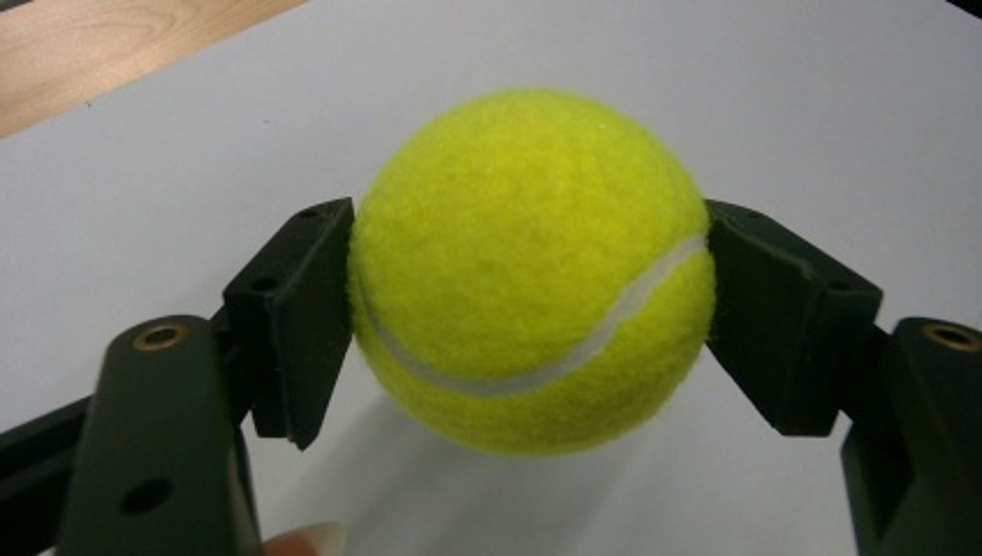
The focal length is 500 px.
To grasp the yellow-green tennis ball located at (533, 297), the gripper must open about 0.054 m.
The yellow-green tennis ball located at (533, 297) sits 0.061 m from the camera.
